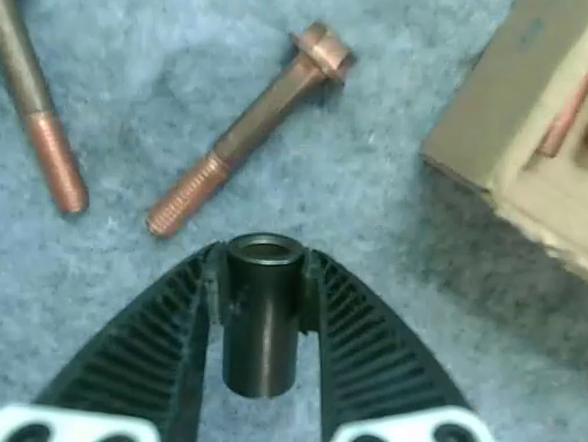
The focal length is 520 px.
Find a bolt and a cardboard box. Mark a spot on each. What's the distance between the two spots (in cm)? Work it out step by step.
Bolt: at (322, 60), depth: about 13.3 cm
Cardboard box: at (579, 202), depth: about 15.2 cm
Offset in the image plane: about 8.5 cm
Depth offset = 15.2 - 13.3 = 1.9 cm
Distance = sqrt(offset in the image plane^2 + depth offset^2) = sqrt(8.5^2 + 1.9^2) = 8.7 cm
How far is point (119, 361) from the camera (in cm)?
8.6
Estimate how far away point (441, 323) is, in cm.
15.7
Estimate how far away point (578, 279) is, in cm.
15.7
